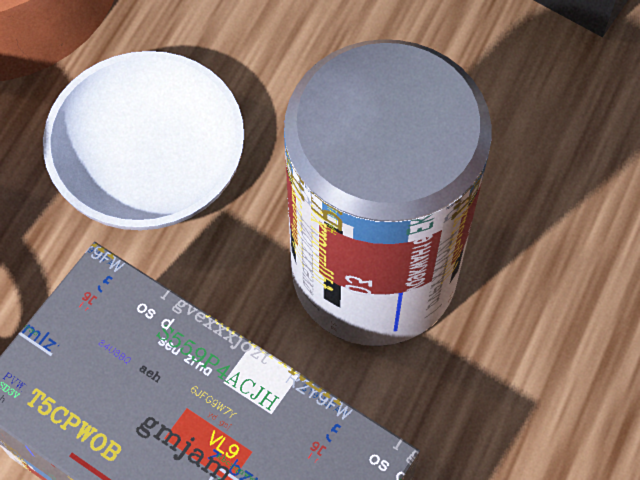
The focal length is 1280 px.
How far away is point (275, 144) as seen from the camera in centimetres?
54.0

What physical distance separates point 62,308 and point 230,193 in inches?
4.63

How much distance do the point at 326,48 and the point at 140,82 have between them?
0.271ft

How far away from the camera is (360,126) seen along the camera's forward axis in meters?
0.404

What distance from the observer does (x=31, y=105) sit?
549 millimetres

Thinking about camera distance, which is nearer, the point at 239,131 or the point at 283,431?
the point at 283,431

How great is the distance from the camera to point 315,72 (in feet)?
1.354

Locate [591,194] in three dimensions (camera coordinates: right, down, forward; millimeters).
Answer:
(112, -19, 530)

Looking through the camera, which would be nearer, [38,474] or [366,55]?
[366,55]

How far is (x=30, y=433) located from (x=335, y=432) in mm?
99

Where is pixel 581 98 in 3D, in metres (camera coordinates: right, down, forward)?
(0.112, -0.061, 0.549)

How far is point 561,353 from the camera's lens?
0.502 metres

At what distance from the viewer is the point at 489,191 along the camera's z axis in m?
0.531

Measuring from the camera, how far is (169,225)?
19.88 inches

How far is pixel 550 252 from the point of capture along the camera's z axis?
52.0 cm

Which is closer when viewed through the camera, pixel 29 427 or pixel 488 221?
pixel 29 427

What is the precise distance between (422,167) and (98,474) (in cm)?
14.2
